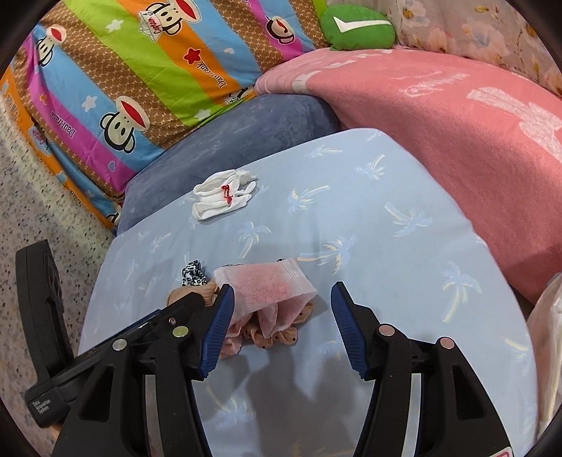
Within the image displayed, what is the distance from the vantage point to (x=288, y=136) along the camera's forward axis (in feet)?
1.78

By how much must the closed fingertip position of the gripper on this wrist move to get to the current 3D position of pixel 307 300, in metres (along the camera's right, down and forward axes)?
(0.016, 0.007, 0.015)

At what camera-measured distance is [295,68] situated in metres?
0.64

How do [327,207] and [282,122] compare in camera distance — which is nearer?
[327,207]

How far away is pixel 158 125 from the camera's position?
647 mm

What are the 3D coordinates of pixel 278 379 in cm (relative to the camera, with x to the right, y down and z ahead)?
(-0.3, 11.0, 14.2)

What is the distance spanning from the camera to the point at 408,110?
278 millimetres

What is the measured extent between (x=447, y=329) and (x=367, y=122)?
436 millimetres

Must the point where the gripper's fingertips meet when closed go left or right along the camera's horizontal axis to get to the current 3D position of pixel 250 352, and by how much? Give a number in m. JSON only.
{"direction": "left", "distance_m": 0.028}

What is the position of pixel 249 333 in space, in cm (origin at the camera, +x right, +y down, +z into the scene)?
(-2.7, 7.7, 16.2)

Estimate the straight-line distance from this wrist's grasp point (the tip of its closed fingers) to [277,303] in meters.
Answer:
0.006

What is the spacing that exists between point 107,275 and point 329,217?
1.530 ft

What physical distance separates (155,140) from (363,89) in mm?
736

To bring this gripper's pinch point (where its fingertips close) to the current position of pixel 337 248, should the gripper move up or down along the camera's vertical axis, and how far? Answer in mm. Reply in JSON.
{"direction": "up", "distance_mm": 25}

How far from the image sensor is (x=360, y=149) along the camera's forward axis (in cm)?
27.8

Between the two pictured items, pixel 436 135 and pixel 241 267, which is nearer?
pixel 241 267

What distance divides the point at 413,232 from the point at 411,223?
1.1cm

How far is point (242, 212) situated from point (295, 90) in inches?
20.77

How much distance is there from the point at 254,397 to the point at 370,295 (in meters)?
0.12

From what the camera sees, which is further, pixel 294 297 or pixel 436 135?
pixel 436 135

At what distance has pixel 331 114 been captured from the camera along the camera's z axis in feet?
1.80

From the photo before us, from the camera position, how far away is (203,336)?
76 mm

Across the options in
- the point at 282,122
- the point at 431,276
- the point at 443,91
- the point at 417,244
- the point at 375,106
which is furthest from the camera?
the point at 282,122

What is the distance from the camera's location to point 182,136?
2.421 ft

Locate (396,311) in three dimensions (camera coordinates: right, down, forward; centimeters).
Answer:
(8.6, 5.6, 14.2)

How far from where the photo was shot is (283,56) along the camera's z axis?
704 millimetres

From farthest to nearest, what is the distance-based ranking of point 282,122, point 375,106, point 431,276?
point 282,122
point 375,106
point 431,276
